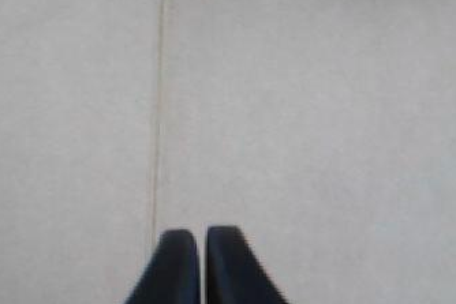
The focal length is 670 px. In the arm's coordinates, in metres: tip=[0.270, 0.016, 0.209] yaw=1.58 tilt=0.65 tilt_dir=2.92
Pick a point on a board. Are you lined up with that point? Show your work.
Board: at (351, 150)
Going straight down, the gripper lands at: (139, 285)
Error right in the picture ≈ 0.084 m
Error up in the picture ≈ 0.050 m
Picture right, in the arm's axes = (cos(yaw), sin(yaw)) = (cos(1.58), sin(1.58)) = (-0.009, 1.000)
Picture up, in the arm's axes = (-sin(yaw), cos(yaw)) = (-1.000, -0.009)
Move = error right · picture right + error up · picture up = 0.084 · (-0.009, 1.000) + 0.050 · (-1.000, -0.009) = (-0.051, 0.084) m
New position = tip + move = (0.270, 0.016) + (-0.051, 0.084) = (0.219, 0.100) m
Distance to move = √((-0.051)² + 0.084²) = 0.098 m
Lined up (within 0.02 m)? 0.098 ≥ 0.02, so no
